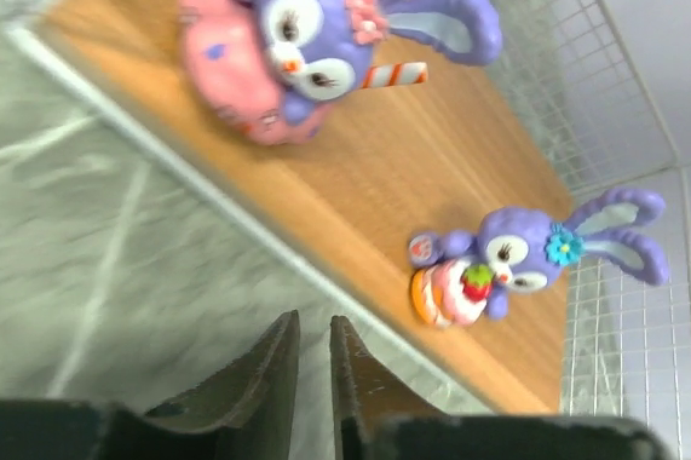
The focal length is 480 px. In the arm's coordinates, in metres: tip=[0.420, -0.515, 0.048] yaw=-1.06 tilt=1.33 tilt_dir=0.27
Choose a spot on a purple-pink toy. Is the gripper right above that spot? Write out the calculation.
Purple-pink toy: at (278, 47)
Spot straight below the gripper: (273, 335)
Gap right in the picture ≈ -0.043 m
Gap up in the picture ≈ 0.061 m
Picture right, in the arm's axes = (cos(yaw), sin(yaw)) = (cos(-1.06), sin(-1.06)) = (0.489, -0.872)
Picture up, in the arm's axes = (-sin(yaw), cos(yaw)) = (0.872, 0.489)
Move = gap right × picture right + gap up × picture up = -0.043 × (0.489, -0.872) + 0.061 × (0.872, 0.489) = (0.032, 0.067) m
Target = tip + move = (0.420, -0.515) + (0.032, 0.067) = (0.452, -0.448) m
Distance to move = √(0.032² + 0.067²) = 0.074 m
Lined up (within 0.02 m)? 0.074 ≥ 0.02, so no
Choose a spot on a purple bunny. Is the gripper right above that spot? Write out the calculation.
Purple bunny: at (322, 23)
Spot straight below the gripper: (273, 335)
Gap right in the picture ≈ -0.039 m (measured in the arm's xy plane; from this camera angle, the point appears right of the landing spot)
Gap up in the picture ≈ 0.062 m
Picture right, in the arm's axes = (cos(yaw), sin(yaw)) = (cos(-1.06), sin(-1.06)) = (0.489, -0.872)
Picture up, in the arm's axes = (-sin(yaw), cos(yaw)) = (0.872, 0.489)
Move = gap right × picture right + gap up × picture up = -0.039 × (0.489, -0.872) + 0.062 × (0.872, 0.489) = (0.035, 0.064) m
Target = tip + move = (0.420, -0.515) + (0.035, 0.064) = (0.455, -0.451) m
Distance to move = √(0.035² + 0.064²) = 0.073 m
Lined up (within 0.02 m)? 0.073 ≥ 0.02, so no
